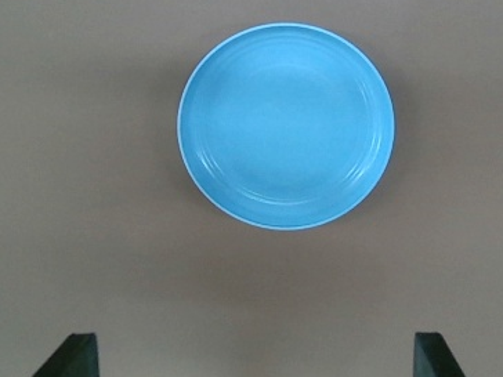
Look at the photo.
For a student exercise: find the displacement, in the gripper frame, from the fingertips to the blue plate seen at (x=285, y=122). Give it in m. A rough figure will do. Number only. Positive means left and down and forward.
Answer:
[0.00, -0.05, 0.35]
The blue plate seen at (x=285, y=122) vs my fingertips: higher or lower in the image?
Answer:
higher
